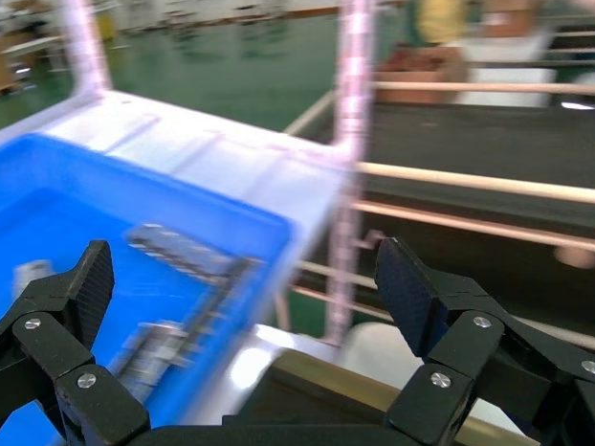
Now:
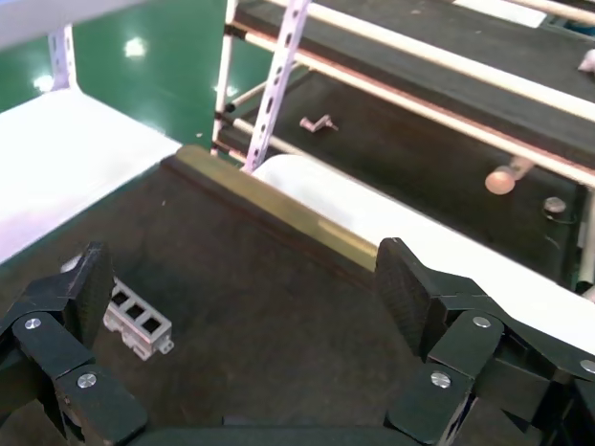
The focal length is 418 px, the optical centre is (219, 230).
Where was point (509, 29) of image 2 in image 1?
[519, 115]
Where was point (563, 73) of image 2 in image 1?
[593, 147]
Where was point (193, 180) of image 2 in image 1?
[301, 390]
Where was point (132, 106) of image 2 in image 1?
hidden
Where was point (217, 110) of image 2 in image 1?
hidden
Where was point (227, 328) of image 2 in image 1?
out of view
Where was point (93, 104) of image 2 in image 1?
hidden
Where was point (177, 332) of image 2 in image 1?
out of view
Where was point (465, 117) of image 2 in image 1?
[517, 225]
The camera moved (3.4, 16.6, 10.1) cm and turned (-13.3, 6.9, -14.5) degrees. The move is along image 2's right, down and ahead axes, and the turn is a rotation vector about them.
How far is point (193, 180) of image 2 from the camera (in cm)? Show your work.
Same point in image 1: (301, 390)
Lens distortion: small
Corrected for the turn = (301, 390) rotated by (13.3, -6.9, 14.5) degrees = (219, 294)
Disparity in y = 294 - 180 = 114 px
Pixels from centre = 294 - 230 = 64 px
Depth = (focal length · move down - pixels from centre · move ahead) / disparity = (418 · 16.6 - 64 · 10.1) / 114 = (6938.8 - 646.4) / 114 = 6292.4 / 114 = 55.2 cm
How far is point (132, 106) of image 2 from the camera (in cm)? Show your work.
Same point in image 1: hidden, so can't triangulate
Estimated depth ≈ 203.2 cm
